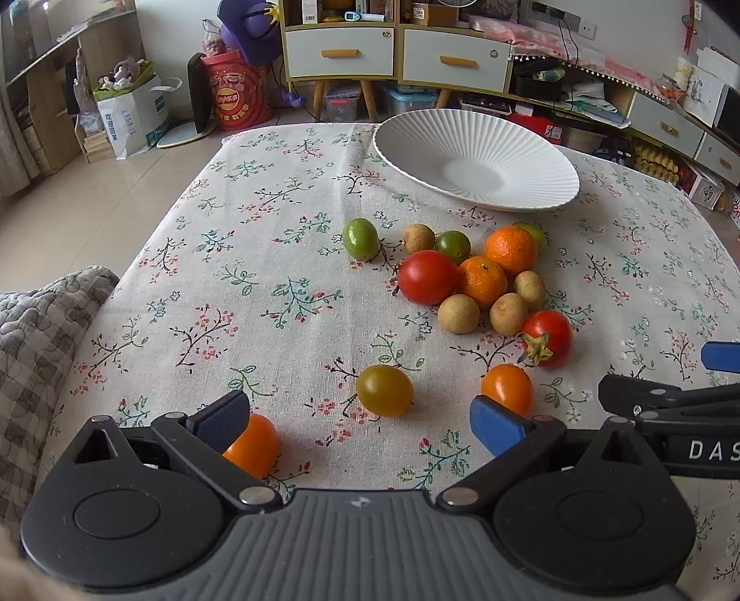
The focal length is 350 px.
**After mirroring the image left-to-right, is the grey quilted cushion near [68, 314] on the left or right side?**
Right

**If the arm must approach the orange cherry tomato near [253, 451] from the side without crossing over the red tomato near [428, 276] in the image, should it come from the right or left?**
Left

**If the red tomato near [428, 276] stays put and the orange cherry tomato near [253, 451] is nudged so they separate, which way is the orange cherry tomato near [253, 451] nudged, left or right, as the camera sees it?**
Left

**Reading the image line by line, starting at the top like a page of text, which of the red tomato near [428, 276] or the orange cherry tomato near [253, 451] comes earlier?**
The red tomato

